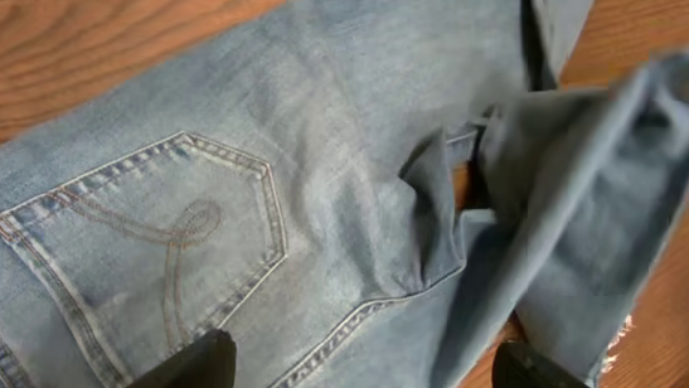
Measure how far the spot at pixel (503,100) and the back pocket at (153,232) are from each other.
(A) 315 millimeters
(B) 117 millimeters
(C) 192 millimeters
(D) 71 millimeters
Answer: (A)
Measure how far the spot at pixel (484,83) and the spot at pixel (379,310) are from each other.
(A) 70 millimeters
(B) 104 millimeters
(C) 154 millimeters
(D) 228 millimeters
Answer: (D)
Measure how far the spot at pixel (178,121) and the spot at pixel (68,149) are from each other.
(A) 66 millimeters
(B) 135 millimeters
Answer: (A)
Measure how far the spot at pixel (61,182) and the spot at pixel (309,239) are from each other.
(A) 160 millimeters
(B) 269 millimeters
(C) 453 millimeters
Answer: (A)
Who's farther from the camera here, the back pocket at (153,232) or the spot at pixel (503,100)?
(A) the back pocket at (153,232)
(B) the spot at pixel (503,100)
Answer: (B)
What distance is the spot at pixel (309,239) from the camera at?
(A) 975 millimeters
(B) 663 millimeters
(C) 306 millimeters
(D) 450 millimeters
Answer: (C)
